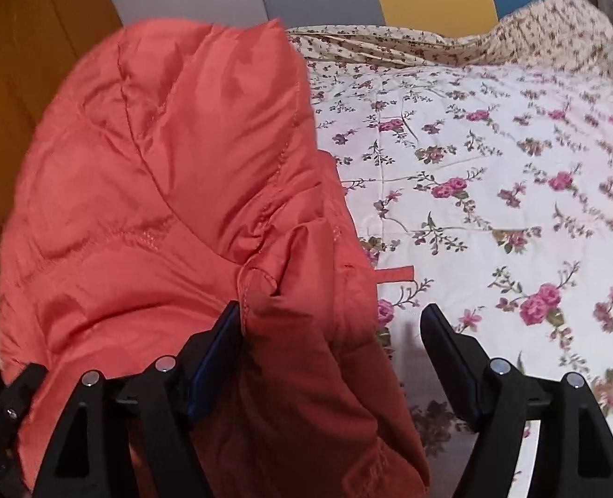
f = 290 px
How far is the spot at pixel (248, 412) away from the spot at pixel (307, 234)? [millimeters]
91 millimeters

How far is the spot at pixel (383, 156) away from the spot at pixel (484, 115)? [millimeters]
130 millimeters

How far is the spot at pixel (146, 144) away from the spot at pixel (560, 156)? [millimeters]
322 millimeters

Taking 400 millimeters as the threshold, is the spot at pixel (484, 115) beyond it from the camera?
no

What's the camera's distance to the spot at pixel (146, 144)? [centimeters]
14.5 centimeters

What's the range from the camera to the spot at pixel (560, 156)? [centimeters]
16.7 centimeters

